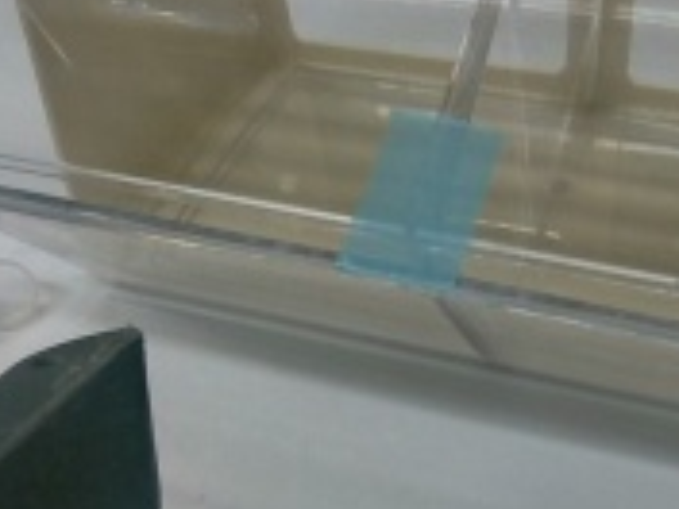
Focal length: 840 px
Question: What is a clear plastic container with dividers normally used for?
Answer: Storing and sorting small items.

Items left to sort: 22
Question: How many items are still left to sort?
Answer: There are 22 items left to sort.

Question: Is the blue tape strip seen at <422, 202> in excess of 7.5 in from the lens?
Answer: no

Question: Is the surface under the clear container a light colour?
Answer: Yes, it's whitish grey.

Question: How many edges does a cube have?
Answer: Twelve edges.

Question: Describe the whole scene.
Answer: A see-through container with a brownish tint and inner dividers sits on a pale surface. A piece of blue tape is stuck across its near edge. A dark, pointed shape, likely part of the gripper, shows at the lower left.

